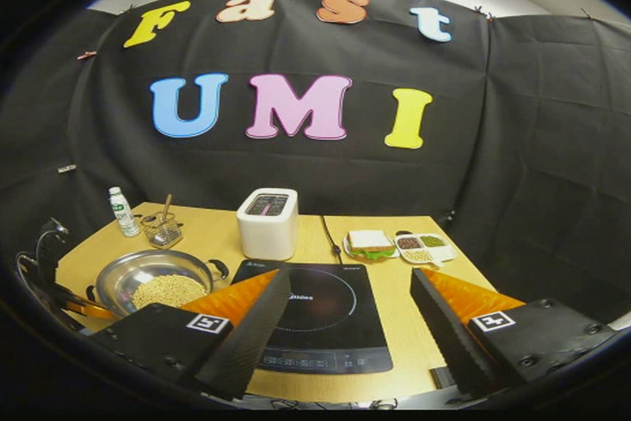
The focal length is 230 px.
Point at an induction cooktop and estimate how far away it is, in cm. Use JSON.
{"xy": [329, 337], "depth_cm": 29.3}
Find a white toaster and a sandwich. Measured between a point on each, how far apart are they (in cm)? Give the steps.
White toaster: pixel (267, 212), depth: about 52.3 cm
Sandwich: pixel (370, 246), depth: about 56.5 cm
Difference in the image plane: about 26.2 cm
Depth difference = 56.5 - 52.3 = 4.2 cm
Straight-line distance = sqrt(difference in the image plane^2 + depth difference^2) = sqrt(26.2^2 + 4.2^2) = 26.5 cm
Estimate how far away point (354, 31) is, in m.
0.707
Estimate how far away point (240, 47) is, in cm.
65.7
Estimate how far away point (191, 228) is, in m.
0.657
